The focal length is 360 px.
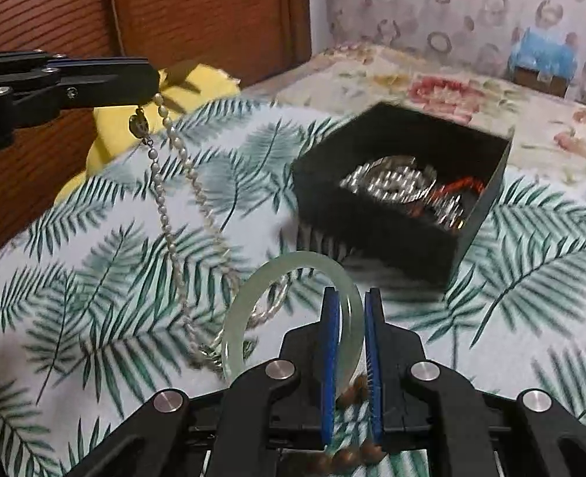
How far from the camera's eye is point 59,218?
34.7cm

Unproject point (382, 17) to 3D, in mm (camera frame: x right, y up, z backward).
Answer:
(512, 1357, -1861)

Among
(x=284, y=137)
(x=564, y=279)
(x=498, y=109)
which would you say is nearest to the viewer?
(x=564, y=279)

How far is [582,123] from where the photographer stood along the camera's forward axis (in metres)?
0.87

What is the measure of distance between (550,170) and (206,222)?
845 mm

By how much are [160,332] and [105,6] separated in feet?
3.01

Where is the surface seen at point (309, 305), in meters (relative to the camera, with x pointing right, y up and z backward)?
(0.011, -0.044, -0.235)

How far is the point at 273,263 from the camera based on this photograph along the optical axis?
0.509 feet

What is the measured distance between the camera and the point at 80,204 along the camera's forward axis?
359mm

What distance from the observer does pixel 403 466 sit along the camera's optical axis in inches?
6.03

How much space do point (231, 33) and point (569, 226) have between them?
1.17 m

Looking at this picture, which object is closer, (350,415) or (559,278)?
(350,415)

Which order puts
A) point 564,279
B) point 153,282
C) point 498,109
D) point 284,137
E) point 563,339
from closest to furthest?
point 563,339, point 564,279, point 153,282, point 284,137, point 498,109

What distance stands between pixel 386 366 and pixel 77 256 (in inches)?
12.41

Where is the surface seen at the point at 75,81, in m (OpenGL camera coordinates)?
(-0.083, 0.054, -0.105)

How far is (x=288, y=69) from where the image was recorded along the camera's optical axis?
1.32 m

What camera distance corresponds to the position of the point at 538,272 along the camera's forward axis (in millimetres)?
217

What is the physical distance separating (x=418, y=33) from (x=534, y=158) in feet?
4.80

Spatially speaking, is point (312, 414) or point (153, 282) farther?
point (153, 282)

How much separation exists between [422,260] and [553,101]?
1.26 metres

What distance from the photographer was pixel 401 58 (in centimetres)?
128.9

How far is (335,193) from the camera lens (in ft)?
0.76

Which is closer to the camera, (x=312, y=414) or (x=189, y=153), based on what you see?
(x=312, y=414)
